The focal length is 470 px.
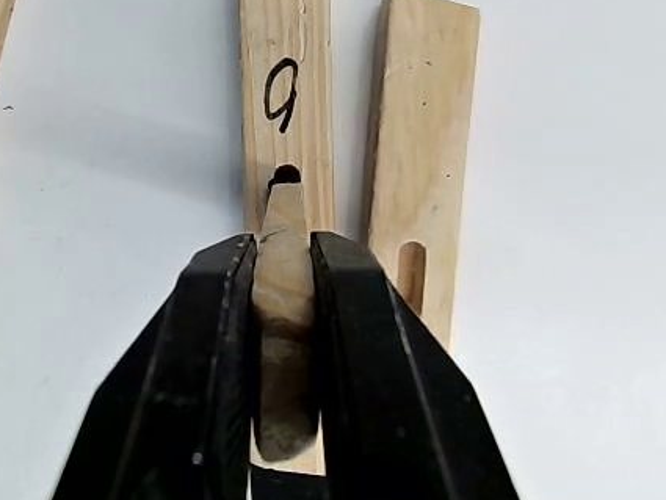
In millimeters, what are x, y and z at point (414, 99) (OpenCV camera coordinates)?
(29, -54, 172)

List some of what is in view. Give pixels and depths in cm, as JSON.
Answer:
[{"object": "short pale wooden crossbar", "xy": [284, 311], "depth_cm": 7.5}]

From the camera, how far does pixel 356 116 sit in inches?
7.34

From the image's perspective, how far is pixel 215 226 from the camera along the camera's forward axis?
18.1 centimetres

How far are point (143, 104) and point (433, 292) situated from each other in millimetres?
132

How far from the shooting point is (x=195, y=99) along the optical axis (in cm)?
17.9

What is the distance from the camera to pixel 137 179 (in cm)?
17.7

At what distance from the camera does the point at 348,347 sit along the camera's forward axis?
0.206 ft

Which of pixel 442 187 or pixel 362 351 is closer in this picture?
pixel 362 351

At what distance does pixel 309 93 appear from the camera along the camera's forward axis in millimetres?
169

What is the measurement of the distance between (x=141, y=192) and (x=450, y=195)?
11.7cm

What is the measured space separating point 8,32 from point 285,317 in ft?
0.606

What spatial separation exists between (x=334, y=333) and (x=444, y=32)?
0.486ft

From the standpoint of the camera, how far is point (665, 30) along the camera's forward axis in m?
0.204

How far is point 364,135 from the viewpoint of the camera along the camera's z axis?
0.615ft

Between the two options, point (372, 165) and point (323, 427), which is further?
point (372, 165)

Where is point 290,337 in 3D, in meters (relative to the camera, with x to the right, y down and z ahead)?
(-0.007, 0.014, 0.075)
